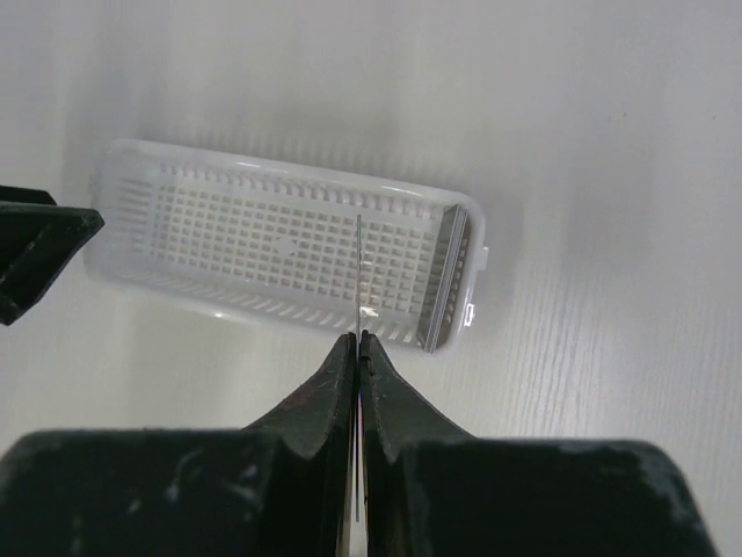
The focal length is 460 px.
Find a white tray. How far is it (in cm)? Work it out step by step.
Location: (246, 238)
Endpoints: (274, 320), (299, 165)
Size in pixels = √((299 − 274)² + (320 − 165)²) = 157 px
Physical size ≈ 11.1 cm
Distance from the camera = focal length × physical size / size in pixels = 460 × 11.1 / 157 = 32.5 cm
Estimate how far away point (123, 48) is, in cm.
35.4
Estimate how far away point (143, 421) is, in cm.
36.2
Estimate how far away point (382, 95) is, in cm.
31.8
